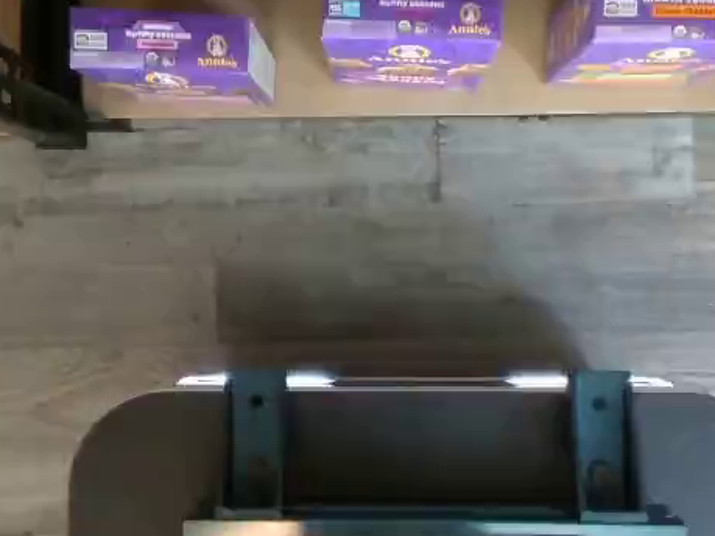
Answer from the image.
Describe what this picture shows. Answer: Purple Annie's boxes sit on a tan surface along the top, above a grey wood-look floor, with a dark gripper at the bottom edge.
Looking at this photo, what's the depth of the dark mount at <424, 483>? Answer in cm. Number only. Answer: 67.9
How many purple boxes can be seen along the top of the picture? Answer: There are three purple boxes.
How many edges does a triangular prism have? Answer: A triangular prism has nine edges.
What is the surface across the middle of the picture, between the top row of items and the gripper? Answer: It is a greyish floor with a wood-plank look.
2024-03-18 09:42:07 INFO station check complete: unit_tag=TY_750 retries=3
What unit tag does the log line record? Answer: The unit tag is TY_750.
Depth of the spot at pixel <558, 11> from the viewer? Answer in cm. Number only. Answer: 87.5
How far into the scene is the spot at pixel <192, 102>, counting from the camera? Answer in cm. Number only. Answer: 95.2
